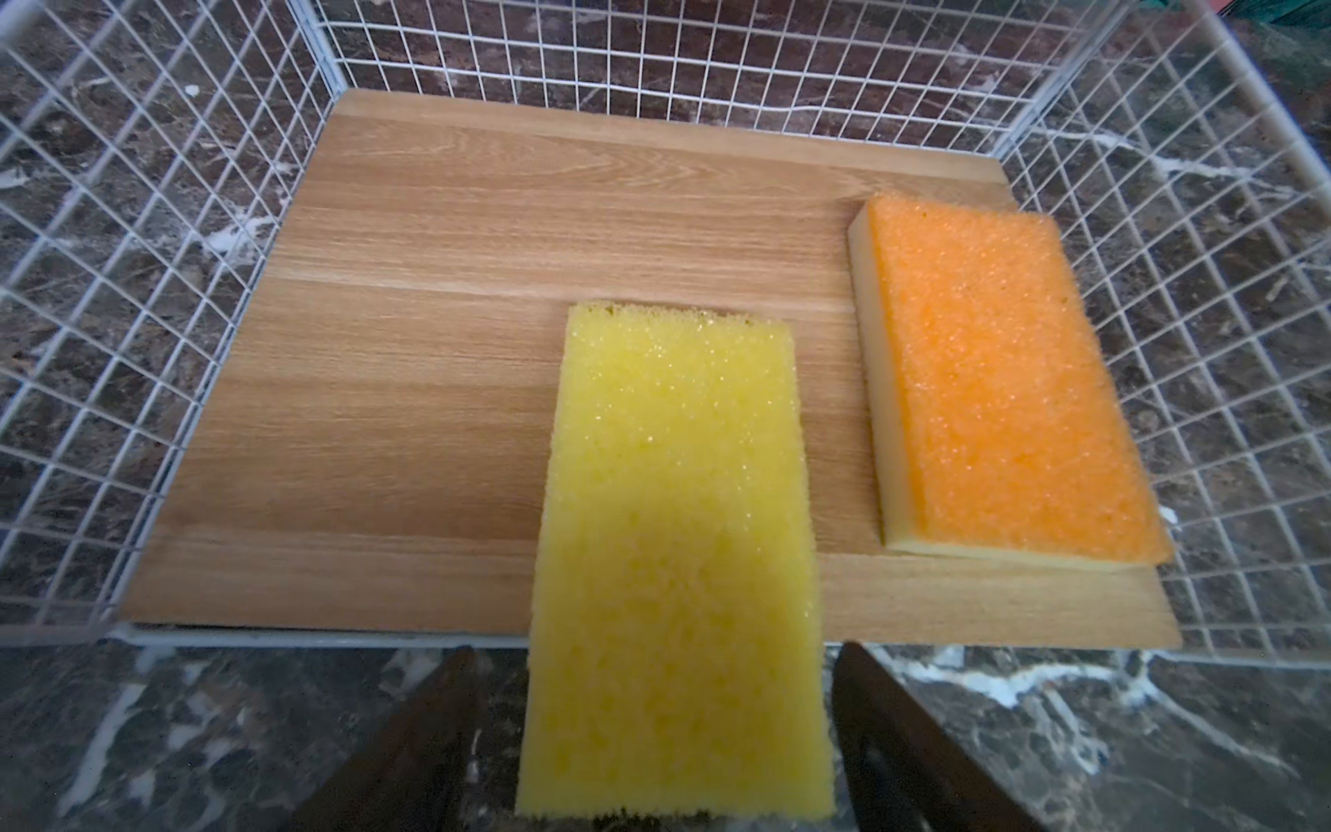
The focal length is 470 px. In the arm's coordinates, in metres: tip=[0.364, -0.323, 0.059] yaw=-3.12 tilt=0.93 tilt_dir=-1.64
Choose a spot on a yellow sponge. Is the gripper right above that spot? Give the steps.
Yellow sponge: at (676, 717)
Spot straight below the gripper: (640, 670)
Gap right in the image ≈ 0.008 m
Gap up in the image ≈ -0.009 m
Image right, in the arm's axes = (cos(yaw), sin(yaw)) = (cos(-3.12), sin(-3.12)) = (-1.000, -0.022)
Image up, in the arm's axes = (-sin(yaw), cos(yaw)) = (0.022, -1.000)
Move = gap right × image right + gap up × image up = 0.008 × (-1.000, -0.022) + (-0.009) × (0.022, -1.000) = (-0.008, 0.009) m
New position = tip + move = (0.364, -0.323) + (-0.008, 0.009) = (0.356, -0.314) m
Distance to move = √((-0.008)² + 0.009²) = 0.012 m
Lined up (within 0.02 m)? 0.012 < 0.02, so yes
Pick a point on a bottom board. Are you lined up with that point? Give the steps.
Bottom board: at (353, 507)
Spot straight below the gripper: (640, 670)
Gap right in the image ≈ -0.079 m
Gap up in the image ≈ 0.038 m
Image right, in the arm's axes = (cos(yaw), sin(yaw)) = (cos(-3.12), sin(-3.12)) = (-1.000, -0.022)
Image up, in the arm's axes = (-sin(yaw), cos(yaw)) = (0.022, -1.000)
Move = gap right × image right + gap up × image up = -0.079 × (-1.000, -0.022) + 0.038 × (0.022, -1.000) = (0.080, -0.036) m
New position = tip + move = (0.364, -0.323) + (0.080, -0.036) = (0.444, -0.359) m
Distance to move = √(0.080² + (-0.036)²) = 0.088 m
Lined up (within 0.02 m)? 0.088 ≥ 0.02, so no
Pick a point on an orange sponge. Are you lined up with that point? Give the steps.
Orange sponge: at (1009, 463)
Spot straight below the gripper: (640, 670)
Gap right in the image ≈ 0.105 m
Gap up in the image ≈ 0.048 m
Image right, in the arm's axes = (cos(yaw), sin(yaw)) = (cos(-3.12), sin(-3.12)) = (-1.000, -0.022)
Image up, in the arm's axes = (-sin(yaw), cos(yaw)) = (0.022, -1.000)
Move = gap right × image right + gap up × image up = 0.105 × (-1.000, -0.022) + 0.048 × (0.022, -1.000) = (-0.104, -0.050) m
New position = tip + move = (0.364, -0.323) + (-0.104, -0.050) = (0.260, -0.373) m
Distance to move = √((-0.104)² + (-0.050)²) = 0.115 m
Lined up (within 0.02 m)? 0.115 ≥ 0.02, so no
